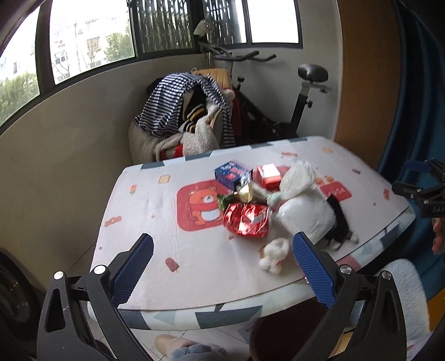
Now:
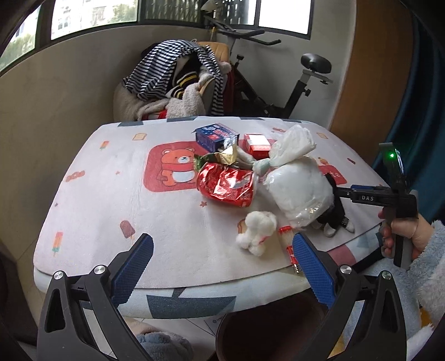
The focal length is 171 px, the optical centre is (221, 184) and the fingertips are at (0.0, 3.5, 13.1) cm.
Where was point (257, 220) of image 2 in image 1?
[272, 252]
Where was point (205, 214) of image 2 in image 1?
[233, 245]
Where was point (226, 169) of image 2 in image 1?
[245, 206]
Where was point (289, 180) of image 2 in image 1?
[295, 212]
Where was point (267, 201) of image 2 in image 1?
[281, 228]
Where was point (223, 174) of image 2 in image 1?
[244, 210]
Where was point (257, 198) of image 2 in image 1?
[273, 227]
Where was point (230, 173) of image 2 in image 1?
[249, 209]
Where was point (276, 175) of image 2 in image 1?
[285, 209]
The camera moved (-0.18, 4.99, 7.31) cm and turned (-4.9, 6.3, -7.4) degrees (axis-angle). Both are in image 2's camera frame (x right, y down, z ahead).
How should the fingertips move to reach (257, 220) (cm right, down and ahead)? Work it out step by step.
Same point in image 1: (272, 252)
Lens distortion: too large to triangulate
Depth ≈ 20.0 cm
Right of the camera ≈ 4.4 cm
Down from the camera ≈ 4.3 cm
Offset = (right, down, depth) − fingertips = (4.4, 4.3, 20.0) − (0.0, 3.5, 13.1) = (4.4, 0.8, 6.9) cm
Between the fingers? no
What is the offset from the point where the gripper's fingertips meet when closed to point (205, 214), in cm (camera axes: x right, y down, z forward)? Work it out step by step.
Same point in image 1: (233, 245)
Lens distortion: too large to triangulate
Depth ≈ 28.3 cm
Right of the camera = (x − centre x) × depth / focal length = (205 − 221) × 28.3 / 171 = -2.6 cm
Down from the camera = (y − centre y) × depth / focal length = (214 − 184) × 28.3 / 171 = 5.0 cm
Offset = (right, down, depth) − fingertips = (-2.6, 5.0, 28.3) − (0.0, 3.5, 13.1) = (-2.6, 1.5, 15.2) cm
Between the fingers? no
